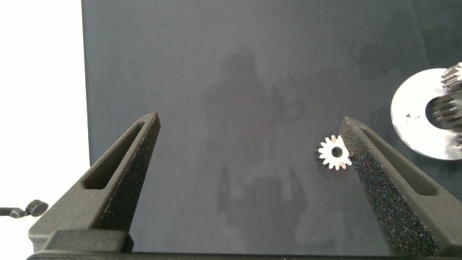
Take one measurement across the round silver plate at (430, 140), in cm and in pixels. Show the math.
True size ≈ 13.0 cm
Edge pixels: (414, 74), (431, 156)
Size in the image = √((431 − 414)² + (156 − 74)²) = 84 px
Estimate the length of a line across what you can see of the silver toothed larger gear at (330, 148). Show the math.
True size ≈ 4.6 cm
Edge pixels: (326, 138), (339, 167)
Size in the image = √((339 − 326)² + (167 − 138)²) = 32 px
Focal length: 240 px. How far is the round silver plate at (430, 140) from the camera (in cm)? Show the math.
Depth = focal length × true size ÷ size in the image = 240 × 13.0 ÷ 84 = 37.1 cm
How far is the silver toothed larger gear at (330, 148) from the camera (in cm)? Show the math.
Depth = focal length × true size ÷ size in the image = 240 × 4.6 ÷ 32 = 34.5 cm
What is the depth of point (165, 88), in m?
0.424
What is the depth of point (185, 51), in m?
0.432
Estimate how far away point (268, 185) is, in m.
0.373
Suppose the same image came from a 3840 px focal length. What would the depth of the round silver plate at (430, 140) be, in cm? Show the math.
Depth = focal length × true size ÷ size in the image = 3840 × 13.0 ÷ 84 = 594.3 cm
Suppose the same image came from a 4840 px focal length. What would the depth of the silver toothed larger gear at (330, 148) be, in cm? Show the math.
Depth = focal length × true size ÷ size in the image = 4840 × 4.6 ÷ 32 = 695.8 cm
